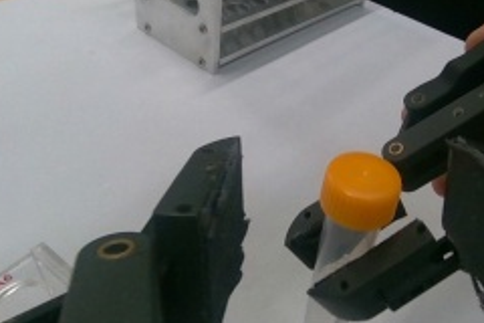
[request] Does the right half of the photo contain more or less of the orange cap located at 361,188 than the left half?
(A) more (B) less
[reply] A
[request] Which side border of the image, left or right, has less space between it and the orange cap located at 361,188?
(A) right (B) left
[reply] A
